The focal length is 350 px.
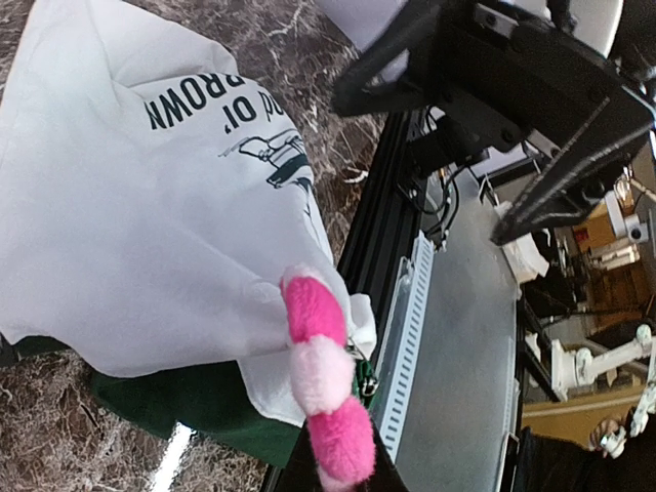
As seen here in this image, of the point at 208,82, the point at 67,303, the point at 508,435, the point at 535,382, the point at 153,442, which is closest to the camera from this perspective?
the point at 67,303

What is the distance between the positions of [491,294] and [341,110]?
0.639 metres

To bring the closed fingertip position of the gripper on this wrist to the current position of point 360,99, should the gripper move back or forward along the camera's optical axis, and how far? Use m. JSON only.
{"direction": "forward", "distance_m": 0.042}

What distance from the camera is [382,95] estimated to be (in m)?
0.143

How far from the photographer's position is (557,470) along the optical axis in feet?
2.170

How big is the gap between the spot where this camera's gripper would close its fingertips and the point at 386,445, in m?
0.300

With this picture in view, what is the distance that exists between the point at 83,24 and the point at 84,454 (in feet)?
1.068

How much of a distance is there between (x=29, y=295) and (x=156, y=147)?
0.143 m

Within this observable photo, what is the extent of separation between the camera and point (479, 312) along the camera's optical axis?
0.587m

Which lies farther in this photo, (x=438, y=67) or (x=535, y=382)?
(x=535, y=382)

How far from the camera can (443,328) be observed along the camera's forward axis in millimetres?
483

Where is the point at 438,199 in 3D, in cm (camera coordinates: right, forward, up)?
(19.6, 57.7, 7.7)

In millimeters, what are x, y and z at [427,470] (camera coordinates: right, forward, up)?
(133, 371, -288)

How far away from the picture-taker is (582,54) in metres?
0.099

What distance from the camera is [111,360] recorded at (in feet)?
0.505

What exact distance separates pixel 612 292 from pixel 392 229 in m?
4.473

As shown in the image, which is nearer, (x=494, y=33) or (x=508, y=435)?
(x=494, y=33)

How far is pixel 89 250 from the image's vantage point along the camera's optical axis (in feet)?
0.562

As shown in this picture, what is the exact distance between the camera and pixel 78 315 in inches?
6.01

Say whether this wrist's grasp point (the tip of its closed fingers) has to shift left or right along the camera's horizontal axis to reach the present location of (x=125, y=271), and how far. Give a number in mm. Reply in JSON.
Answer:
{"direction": "left", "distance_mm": 112}

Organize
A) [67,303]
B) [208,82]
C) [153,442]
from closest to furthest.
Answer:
[67,303], [153,442], [208,82]

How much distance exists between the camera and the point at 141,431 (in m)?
0.191

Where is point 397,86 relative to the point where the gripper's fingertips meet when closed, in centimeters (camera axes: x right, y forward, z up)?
(3.3, 6.2, 12.9)

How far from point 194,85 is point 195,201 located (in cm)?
10.4

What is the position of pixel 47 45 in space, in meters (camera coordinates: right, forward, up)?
(-0.221, 0.189, 0.160)

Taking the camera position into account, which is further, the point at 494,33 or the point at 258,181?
the point at 258,181

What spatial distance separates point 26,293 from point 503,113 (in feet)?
0.865
